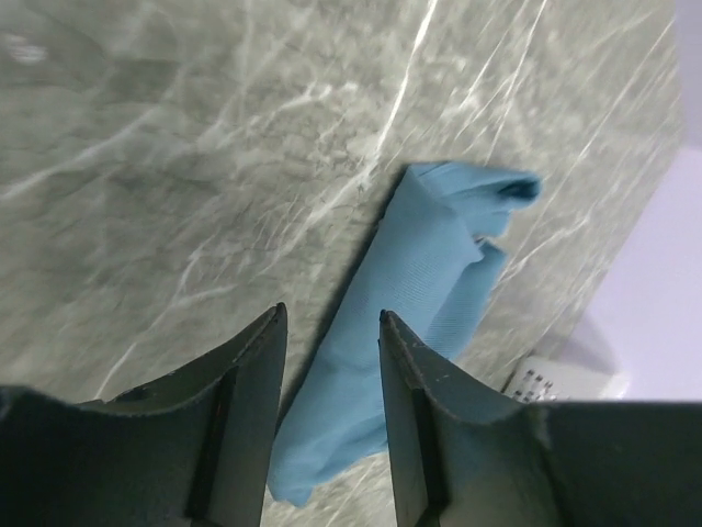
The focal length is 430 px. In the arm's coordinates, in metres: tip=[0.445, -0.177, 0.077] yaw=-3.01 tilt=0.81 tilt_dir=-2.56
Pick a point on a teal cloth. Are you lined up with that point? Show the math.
Teal cloth: at (430, 269)
Spot straight below the gripper: (235, 247)
Error right in the image ≈ 0.087 m
Error up in the image ≈ -0.028 m
Image right, in the arm's axes = (cos(yaw), sin(yaw)) = (cos(-3.01), sin(-3.01)) = (-0.991, -0.131)
Image up, in the arm's axes = (-sin(yaw), cos(yaw)) = (0.131, -0.991)
Move = error right · image right + error up · image up = 0.087 · (-0.991, -0.131) + (-0.028) · (0.131, -0.991) = (-0.090, 0.016) m
Goal = tip + move = (0.445, -0.177) + (-0.090, 0.016) = (0.355, -0.161) m
Length of the move = √((-0.090)² + 0.016²) = 0.091 m
Lined up (within 0.02 m)? 0.091 ≥ 0.02, so no
